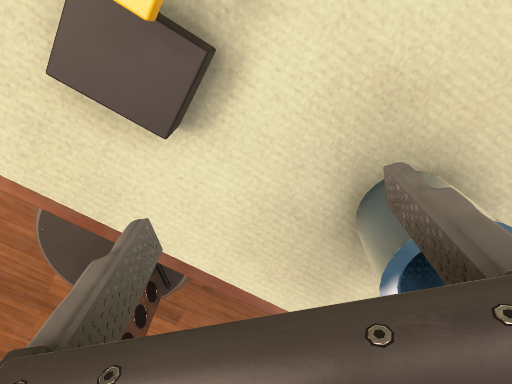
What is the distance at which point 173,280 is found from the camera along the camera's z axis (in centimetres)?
103.3

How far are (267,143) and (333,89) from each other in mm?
67

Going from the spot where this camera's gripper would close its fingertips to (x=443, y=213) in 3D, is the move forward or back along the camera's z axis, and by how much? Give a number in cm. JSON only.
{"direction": "back", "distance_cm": 5.3}

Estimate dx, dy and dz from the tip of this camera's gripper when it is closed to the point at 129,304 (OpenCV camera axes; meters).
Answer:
(-0.053, 0.035, -0.028)

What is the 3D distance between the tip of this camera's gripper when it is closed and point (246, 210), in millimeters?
147

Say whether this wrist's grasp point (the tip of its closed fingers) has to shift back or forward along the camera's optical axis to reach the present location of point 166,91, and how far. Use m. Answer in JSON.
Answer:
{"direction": "forward", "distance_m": 0.066}

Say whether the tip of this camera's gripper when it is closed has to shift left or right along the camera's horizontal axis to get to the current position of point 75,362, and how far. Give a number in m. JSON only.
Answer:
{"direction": "left", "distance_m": 0.042}

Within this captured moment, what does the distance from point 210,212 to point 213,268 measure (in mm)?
67

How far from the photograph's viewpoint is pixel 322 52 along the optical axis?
237 millimetres

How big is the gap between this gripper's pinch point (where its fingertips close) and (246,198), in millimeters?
141

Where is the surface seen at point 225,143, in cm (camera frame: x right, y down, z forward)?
(-2.6, -4.1, 27.0)

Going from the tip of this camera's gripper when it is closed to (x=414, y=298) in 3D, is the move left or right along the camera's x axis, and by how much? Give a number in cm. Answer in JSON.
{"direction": "right", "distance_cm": 2.5}

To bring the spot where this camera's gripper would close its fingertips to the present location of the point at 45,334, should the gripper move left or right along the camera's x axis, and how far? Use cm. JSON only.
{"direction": "left", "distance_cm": 6.7}

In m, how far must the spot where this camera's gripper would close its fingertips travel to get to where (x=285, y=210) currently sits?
0.147

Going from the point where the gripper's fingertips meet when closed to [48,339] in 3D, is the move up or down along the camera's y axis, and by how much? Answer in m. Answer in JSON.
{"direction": "down", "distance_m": 0.034}

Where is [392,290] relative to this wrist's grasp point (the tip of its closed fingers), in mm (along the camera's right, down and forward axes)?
(90, 59, 69)

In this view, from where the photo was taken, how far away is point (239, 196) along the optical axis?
0.292 metres

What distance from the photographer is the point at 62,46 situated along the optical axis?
0.208 metres

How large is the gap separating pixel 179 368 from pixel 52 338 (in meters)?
0.058

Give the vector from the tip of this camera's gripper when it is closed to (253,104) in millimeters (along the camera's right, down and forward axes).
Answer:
(-6, -79, 103)
